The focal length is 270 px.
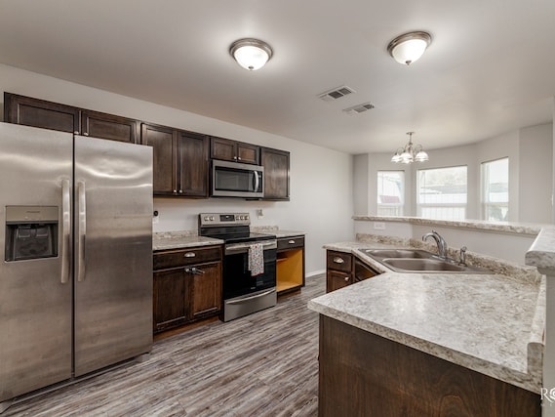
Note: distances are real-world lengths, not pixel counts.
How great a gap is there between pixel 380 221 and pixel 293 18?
83.4 inches

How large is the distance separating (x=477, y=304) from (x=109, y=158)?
8.29ft

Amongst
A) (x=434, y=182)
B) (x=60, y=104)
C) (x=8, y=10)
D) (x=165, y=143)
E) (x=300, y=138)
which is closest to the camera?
(x=8, y=10)

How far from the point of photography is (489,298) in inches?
47.2

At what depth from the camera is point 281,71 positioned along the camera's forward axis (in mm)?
2416

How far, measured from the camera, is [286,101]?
10.1 feet

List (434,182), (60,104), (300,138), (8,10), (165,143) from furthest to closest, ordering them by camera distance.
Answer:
(434,182), (300,138), (165,143), (60,104), (8,10)

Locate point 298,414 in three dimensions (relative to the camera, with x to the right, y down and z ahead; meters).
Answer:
(0.14, 1.32, 1.70)

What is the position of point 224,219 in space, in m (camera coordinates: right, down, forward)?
(-0.73, 0.15, 3.70)

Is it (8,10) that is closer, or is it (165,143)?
(8,10)

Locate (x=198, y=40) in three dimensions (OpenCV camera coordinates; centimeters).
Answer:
(-58, -124, 198)

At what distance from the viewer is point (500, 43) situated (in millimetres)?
1947

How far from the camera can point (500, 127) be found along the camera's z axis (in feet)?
13.3

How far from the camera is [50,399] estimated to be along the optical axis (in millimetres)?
1830

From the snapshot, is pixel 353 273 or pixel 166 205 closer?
pixel 353 273

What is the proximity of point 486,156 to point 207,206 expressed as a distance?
501cm

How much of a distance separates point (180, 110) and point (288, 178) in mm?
1809

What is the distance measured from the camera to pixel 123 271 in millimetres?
2183

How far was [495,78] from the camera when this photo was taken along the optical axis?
2.50 metres

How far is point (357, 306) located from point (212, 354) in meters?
1.82

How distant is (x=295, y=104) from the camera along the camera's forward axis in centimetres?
320

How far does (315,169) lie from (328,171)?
0.42 meters

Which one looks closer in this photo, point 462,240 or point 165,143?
point 462,240
